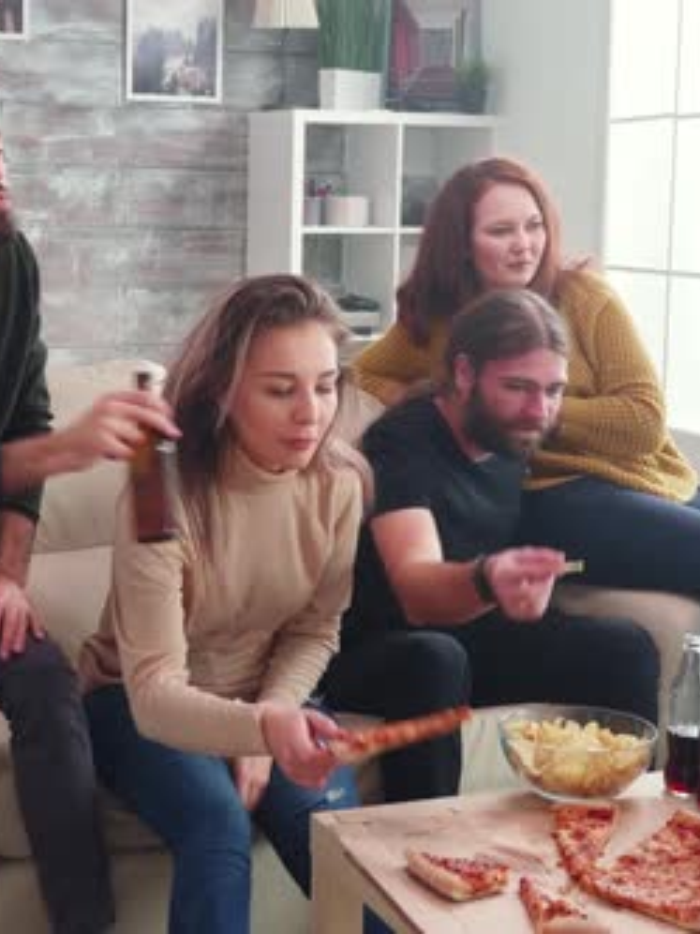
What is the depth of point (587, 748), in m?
2.184
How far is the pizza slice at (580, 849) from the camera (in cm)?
204.7
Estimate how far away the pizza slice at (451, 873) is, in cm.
191.1
